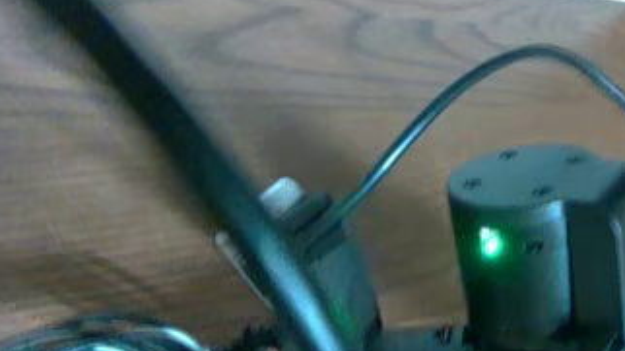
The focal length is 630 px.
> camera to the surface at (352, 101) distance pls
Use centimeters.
~52.0 centimeters.
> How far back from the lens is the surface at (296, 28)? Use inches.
~20.6 inches.
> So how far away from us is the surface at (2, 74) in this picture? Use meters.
~0.395 meters.
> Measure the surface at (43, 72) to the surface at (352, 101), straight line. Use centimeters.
~21.9 centimeters.
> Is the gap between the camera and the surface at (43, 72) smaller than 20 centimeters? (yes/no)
No.
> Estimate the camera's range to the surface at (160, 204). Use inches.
~15.9 inches.
